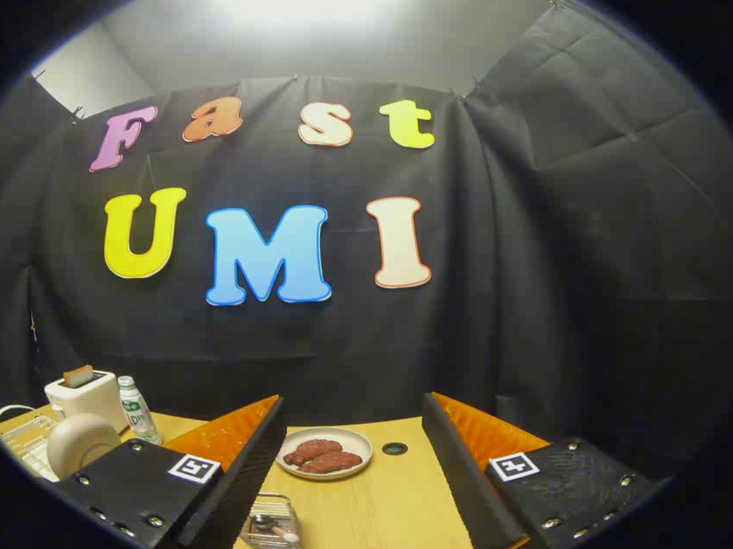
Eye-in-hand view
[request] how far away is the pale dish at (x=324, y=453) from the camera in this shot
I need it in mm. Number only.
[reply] 452
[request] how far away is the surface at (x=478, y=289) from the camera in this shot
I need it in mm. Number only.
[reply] 774
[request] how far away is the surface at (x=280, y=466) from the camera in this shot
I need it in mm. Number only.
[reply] 411
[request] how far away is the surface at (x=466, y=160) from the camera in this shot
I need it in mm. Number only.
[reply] 822
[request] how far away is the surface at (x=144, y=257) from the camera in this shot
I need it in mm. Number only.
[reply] 629
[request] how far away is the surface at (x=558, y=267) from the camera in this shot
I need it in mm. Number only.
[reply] 599
